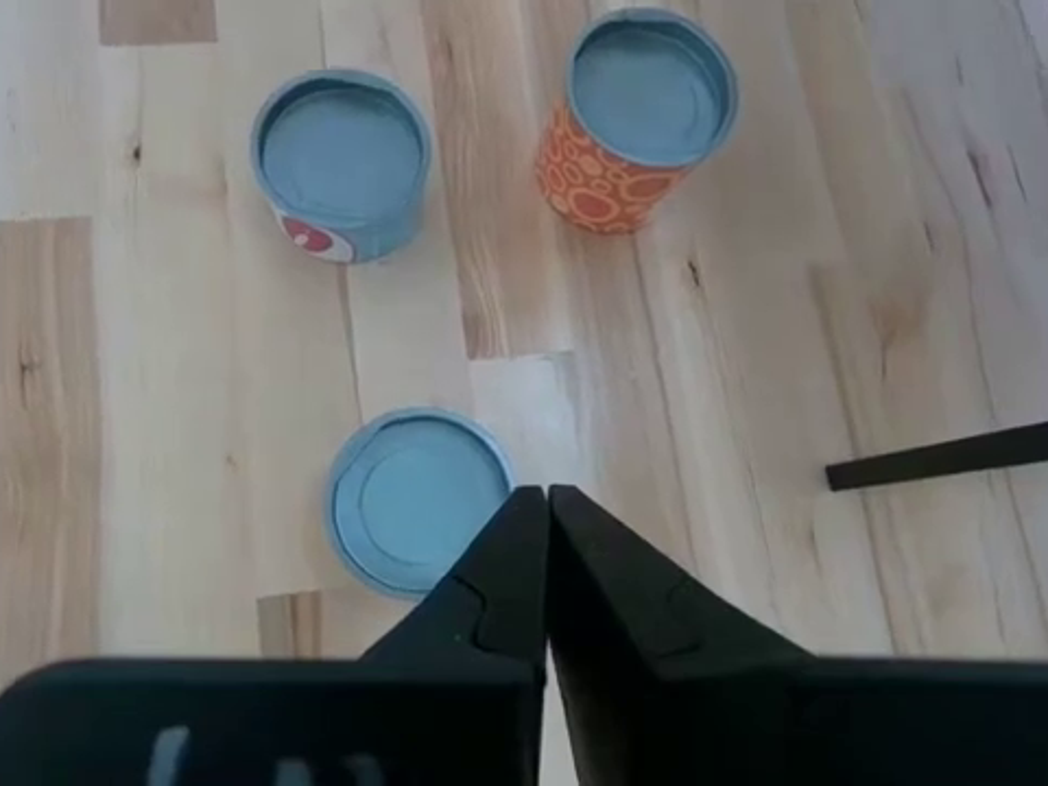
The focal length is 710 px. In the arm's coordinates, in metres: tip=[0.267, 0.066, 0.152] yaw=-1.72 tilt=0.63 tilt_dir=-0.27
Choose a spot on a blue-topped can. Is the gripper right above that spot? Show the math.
Blue-topped can: at (341, 134)
Where the gripper would land: (469, 562)
Gap right in the image ≈ -0.053 m
Gap up in the image ≈ 0.155 m
Image right, in the arm's axes = (cos(yaw), sin(yaw)) = (cos(-1.72), sin(-1.72)) = (-0.149, -0.989)
Image up, in the arm's axes = (-sin(yaw), cos(yaw)) = (0.989, -0.149)
Move = gap right × image right + gap up × image up = -0.053 × (-0.149, -0.989) + 0.155 × (0.989, -0.149) = (0.161, 0.029) m
Goal = tip + move = (0.267, 0.066) + (0.161, 0.029) = (0.428, 0.095) m
Length of the move = √(0.161² + 0.029²) = 0.164 m
Lined up (within 0.02 m)? 0.164 ≥ 0.02, so no
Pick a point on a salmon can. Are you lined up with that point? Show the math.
Salmon can: at (640, 121)
Where the gripper would land: (469, 562)
Gap right in the image ≈ 0.056 m
Gap up in the image ≈ 0.154 m
Image right, in the arm's axes = (cos(yaw), sin(yaw)) = (cos(-1.72), sin(-1.72)) = (-0.149, -0.989)
Image up, in the arm's axes = (-sin(yaw), cos(yaw)) = (0.989, -0.149)
Move = gap right × image right + gap up × image up = 0.056 × (-0.149, -0.989) + 0.154 × (0.989, -0.149) = (0.144, -0.078) m
Goal = tip + move = (0.267, 0.066) + (0.144, -0.078) = (0.411, -0.012) m
Length of the move = √(0.144² + (-0.078)²) = 0.164 m
Lined up (within 0.02 m)? 0.164 ≥ 0.02, so no
